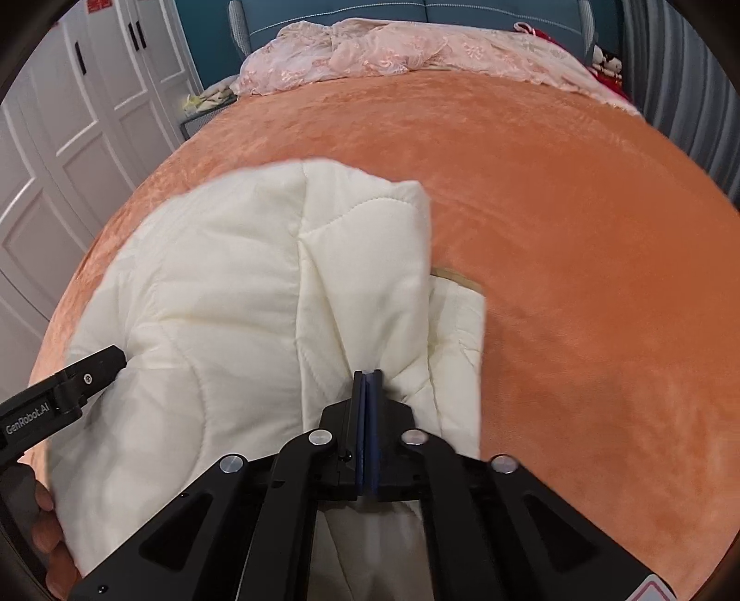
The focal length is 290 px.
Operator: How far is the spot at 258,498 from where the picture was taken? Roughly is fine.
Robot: 6 cm from the camera.
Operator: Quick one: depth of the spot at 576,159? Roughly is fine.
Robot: That's 30 cm.
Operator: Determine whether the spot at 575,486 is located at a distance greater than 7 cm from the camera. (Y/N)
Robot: Y
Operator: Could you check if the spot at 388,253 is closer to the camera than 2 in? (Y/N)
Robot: N
